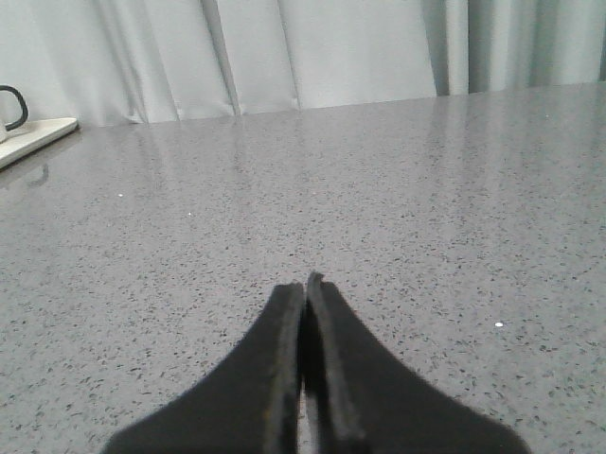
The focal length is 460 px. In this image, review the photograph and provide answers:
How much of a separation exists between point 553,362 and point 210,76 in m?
0.58

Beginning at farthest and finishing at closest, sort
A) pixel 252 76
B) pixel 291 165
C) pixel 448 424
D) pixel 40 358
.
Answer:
pixel 252 76 > pixel 291 165 > pixel 40 358 > pixel 448 424

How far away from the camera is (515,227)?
304 mm

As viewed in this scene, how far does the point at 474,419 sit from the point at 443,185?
0.33 metres

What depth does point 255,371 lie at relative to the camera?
7.6cm

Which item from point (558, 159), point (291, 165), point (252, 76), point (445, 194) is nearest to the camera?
point (445, 194)

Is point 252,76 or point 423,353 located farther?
point 252,76

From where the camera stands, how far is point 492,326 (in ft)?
0.73

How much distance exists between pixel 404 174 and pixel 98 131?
19.23 inches

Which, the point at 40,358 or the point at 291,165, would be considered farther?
the point at 291,165

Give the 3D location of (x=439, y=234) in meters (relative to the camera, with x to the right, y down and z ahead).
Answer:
(0.089, 0.019, 0.306)

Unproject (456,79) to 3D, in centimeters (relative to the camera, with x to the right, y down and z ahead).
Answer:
(21.5, -17.8, 65.7)

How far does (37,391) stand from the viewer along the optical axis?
217mm

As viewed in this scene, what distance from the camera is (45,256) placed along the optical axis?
0.34 meters

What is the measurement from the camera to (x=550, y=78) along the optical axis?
0.67m

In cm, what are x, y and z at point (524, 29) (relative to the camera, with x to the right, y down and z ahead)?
(29.9, -23.9, 63.5)

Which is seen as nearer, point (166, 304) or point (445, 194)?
point (166, 304)

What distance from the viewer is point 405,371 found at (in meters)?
0.08

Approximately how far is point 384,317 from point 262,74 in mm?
494

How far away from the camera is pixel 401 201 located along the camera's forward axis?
35.7 centimetres

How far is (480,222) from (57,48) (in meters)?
0.64

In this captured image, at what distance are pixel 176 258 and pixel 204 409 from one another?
262 millimetres

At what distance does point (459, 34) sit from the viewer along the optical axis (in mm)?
632
